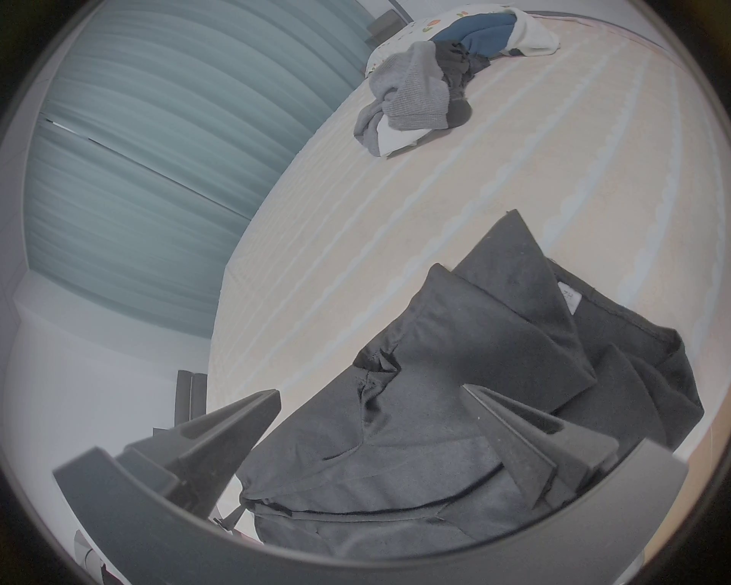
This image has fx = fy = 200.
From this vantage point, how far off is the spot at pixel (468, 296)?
approx. 151 mm
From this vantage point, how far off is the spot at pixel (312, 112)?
approx. 982 mm
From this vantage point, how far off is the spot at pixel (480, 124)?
approx. 198 mm
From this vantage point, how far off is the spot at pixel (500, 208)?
approx. 158 mm
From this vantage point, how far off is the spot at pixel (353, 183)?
approx. 351 mm
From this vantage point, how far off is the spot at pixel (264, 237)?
approx. 686 mm
